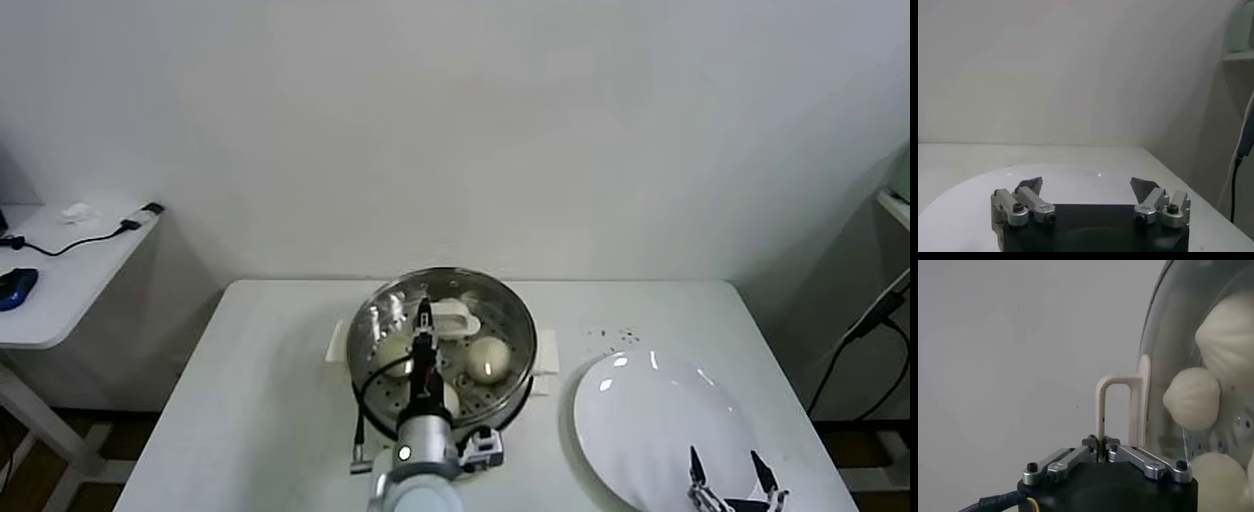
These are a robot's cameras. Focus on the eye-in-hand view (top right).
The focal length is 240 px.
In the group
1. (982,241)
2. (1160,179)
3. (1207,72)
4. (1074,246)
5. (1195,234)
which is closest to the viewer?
(1074,246)

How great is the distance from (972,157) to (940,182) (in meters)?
0.138

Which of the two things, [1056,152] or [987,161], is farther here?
[1056,152]

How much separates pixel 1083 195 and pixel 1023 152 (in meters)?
0.270

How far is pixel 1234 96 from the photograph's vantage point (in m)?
0.754

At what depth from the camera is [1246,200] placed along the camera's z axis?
0.838 m

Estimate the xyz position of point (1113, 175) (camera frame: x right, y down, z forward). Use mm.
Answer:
(59, 108, 514)

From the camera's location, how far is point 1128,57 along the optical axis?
0.667 m

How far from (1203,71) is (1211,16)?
150 millimetres

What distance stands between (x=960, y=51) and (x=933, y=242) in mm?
505

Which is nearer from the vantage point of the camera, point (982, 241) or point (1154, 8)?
point (982, 241)

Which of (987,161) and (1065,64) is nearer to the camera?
(987,161)

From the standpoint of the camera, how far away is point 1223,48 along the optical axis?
709 mm

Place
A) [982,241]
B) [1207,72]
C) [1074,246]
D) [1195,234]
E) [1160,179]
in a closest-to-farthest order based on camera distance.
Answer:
[1074,246], [982,241], [1195,234], [1160,179], [1207,72]

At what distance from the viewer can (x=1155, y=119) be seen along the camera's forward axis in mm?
727

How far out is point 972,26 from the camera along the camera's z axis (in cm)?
58.7

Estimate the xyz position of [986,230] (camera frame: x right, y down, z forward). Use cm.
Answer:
(-12.6, 13.2, 29.0)

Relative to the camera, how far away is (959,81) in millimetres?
612

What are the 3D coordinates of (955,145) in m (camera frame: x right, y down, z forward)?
(-0.357, 0.054, 0.628)

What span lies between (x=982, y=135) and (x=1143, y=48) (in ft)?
1.674

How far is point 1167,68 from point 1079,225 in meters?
0.643

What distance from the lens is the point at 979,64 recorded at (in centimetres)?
61.1

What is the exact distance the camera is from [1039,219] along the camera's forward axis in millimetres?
142
